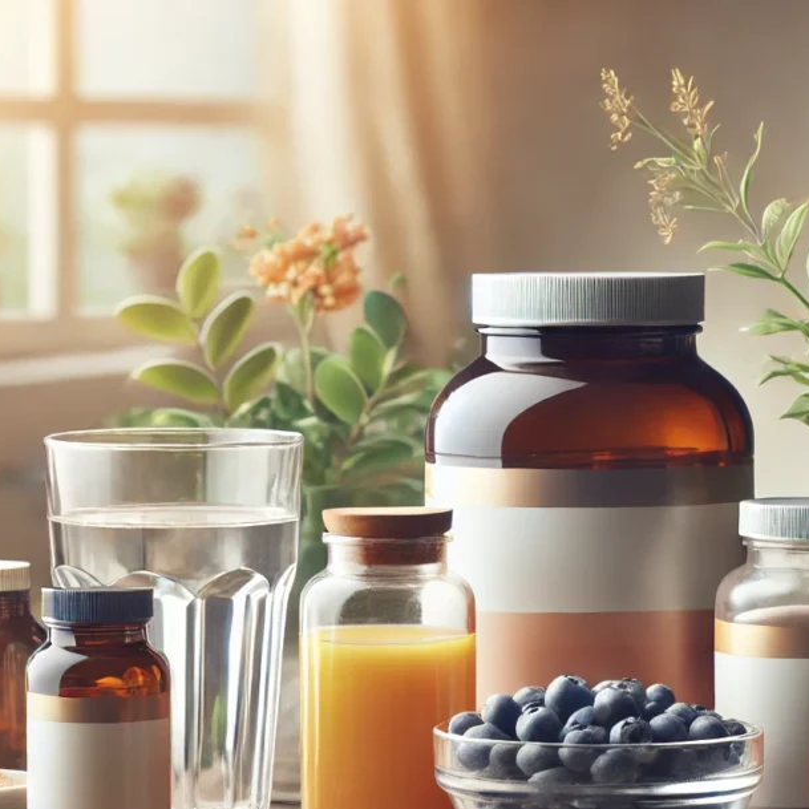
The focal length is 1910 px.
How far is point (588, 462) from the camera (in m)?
1.043
